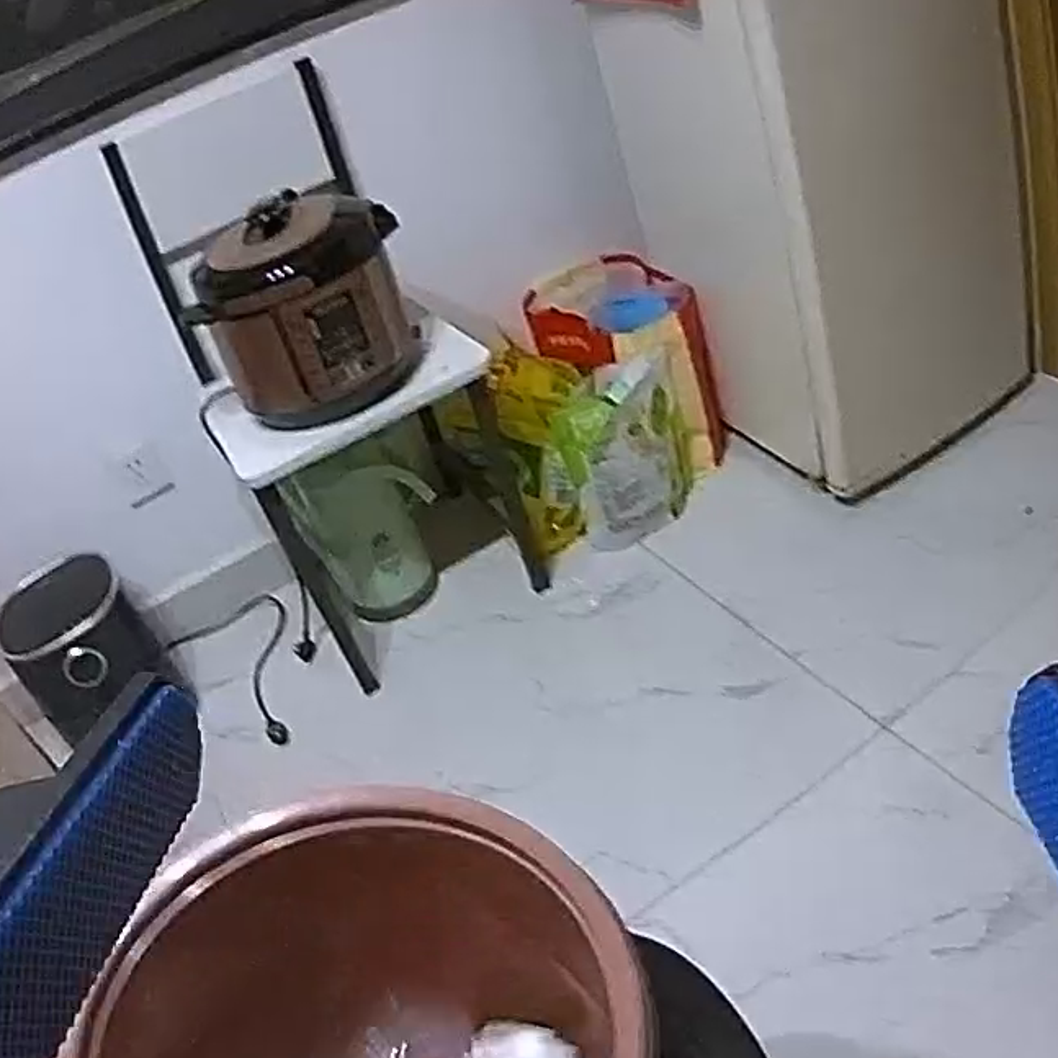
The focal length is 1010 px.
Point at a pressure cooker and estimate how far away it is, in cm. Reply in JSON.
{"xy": [296, 293], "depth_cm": 123.0}
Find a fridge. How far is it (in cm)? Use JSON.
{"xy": [815, 130], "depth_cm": 128.9}
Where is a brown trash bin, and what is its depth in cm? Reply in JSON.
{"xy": [334, 913], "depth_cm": 43.7}
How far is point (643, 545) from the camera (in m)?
1.648
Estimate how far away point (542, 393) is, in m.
1.635
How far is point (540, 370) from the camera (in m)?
1.671
